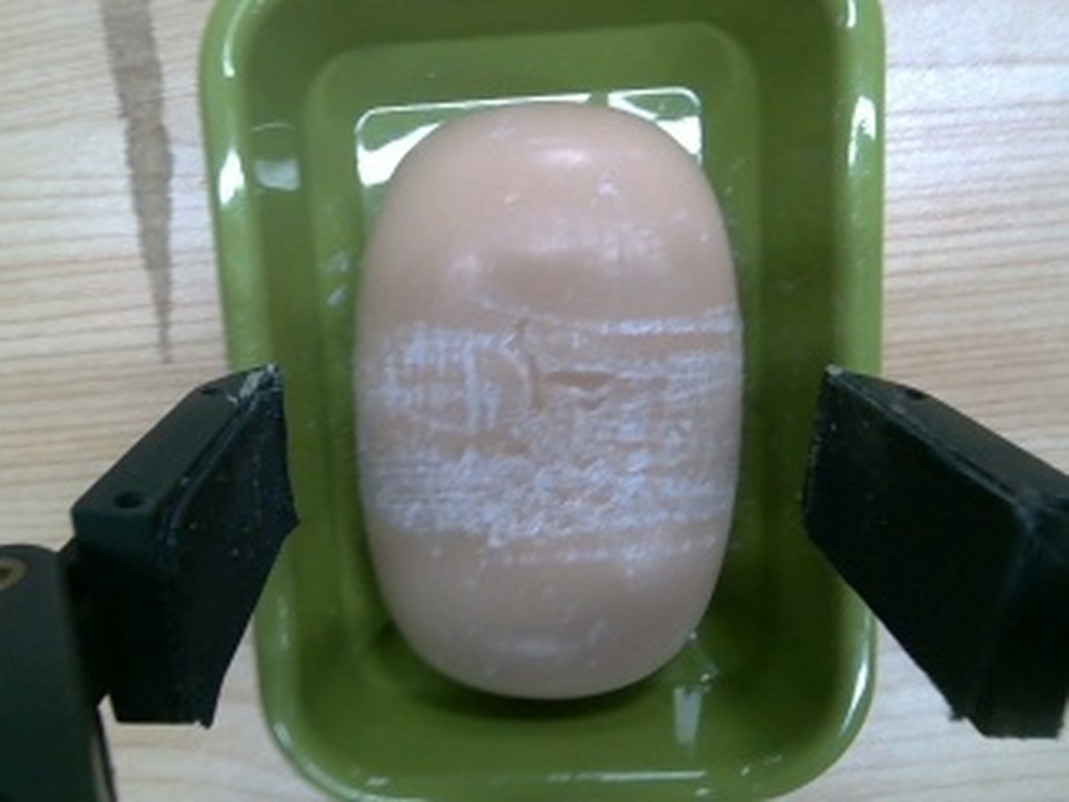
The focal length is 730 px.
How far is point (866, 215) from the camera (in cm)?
9.5
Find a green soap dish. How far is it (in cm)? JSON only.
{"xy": [335, 75], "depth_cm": 11.7}
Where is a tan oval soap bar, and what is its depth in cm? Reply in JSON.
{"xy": [549, 312], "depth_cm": 7.9}
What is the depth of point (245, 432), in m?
0.079
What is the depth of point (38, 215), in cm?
13.8
